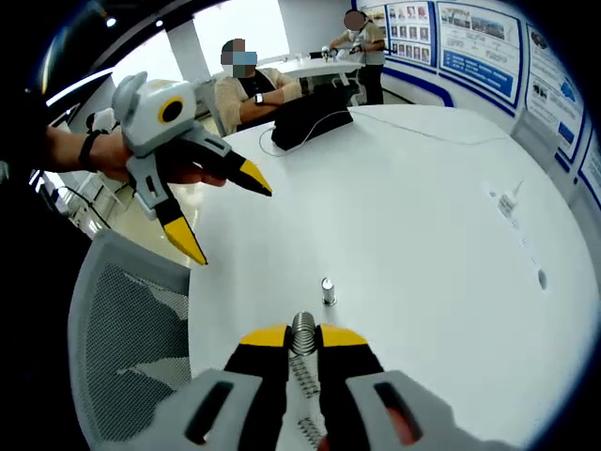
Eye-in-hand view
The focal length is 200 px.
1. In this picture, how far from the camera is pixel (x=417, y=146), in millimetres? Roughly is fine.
380 mm
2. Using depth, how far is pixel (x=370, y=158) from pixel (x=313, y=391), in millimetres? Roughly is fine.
399 mm
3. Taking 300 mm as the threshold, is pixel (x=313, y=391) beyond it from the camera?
no
